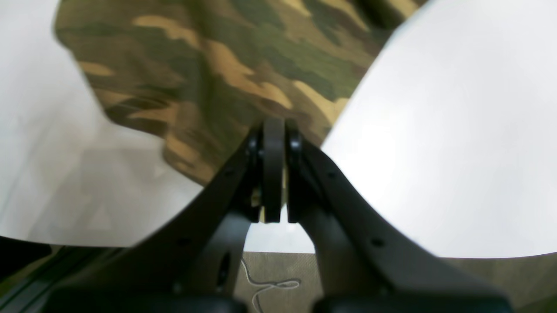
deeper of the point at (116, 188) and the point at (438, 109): the point at (116, 188)
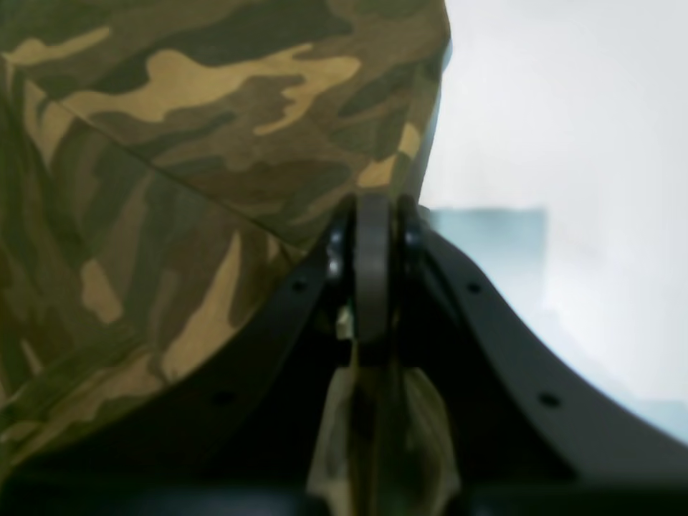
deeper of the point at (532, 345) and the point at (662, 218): the point at (662, 218)
